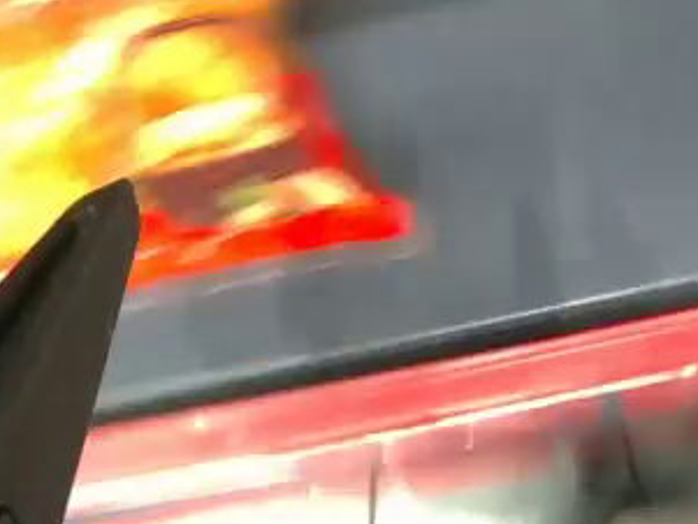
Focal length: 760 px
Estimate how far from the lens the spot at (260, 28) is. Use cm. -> Depth: 24.6 cm.
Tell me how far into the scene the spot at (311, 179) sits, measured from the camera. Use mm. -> It's about 266 mm away.
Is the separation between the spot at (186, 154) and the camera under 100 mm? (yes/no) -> No
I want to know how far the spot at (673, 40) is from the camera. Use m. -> That's 0.304 m.
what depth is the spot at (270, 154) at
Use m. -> Around 0.255 m.
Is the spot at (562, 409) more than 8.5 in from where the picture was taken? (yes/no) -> Yes
